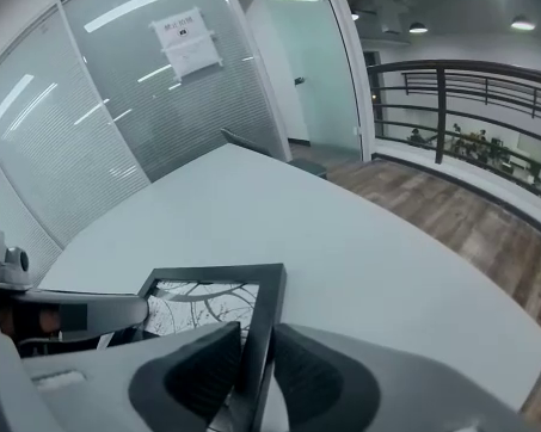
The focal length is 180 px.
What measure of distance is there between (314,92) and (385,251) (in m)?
2.50

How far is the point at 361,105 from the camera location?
1.66 m

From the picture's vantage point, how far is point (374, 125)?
1969 mm

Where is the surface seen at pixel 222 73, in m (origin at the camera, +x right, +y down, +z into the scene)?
(-0.314, -1.033, 1.111)

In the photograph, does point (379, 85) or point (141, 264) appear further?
point (379, 85)

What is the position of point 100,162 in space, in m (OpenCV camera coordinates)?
(-1.207, -0.423, 0.980)

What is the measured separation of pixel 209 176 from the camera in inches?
20.07

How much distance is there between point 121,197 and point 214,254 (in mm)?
1425

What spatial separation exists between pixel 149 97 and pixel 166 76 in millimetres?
179

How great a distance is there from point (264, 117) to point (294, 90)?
4.540 feet

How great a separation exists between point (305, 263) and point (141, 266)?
262 mm

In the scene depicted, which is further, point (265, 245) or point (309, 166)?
point (309, 166)

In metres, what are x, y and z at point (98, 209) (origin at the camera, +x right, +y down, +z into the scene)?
(-1.353, -0.087, 1.083)

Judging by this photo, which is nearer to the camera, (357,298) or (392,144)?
(357,298)

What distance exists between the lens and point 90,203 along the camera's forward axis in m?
1.03

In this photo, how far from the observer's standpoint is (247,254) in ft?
0.68

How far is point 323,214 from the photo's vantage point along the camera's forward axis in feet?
0.74

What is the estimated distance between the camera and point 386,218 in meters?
0.19

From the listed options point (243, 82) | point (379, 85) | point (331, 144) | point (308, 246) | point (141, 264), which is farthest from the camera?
point (331, 144)

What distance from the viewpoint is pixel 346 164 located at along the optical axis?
2.06 m

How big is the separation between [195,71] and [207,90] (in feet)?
0.53

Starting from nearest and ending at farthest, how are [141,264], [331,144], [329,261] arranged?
[329,261], [141,264], [331,144]

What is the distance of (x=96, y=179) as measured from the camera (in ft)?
3.29
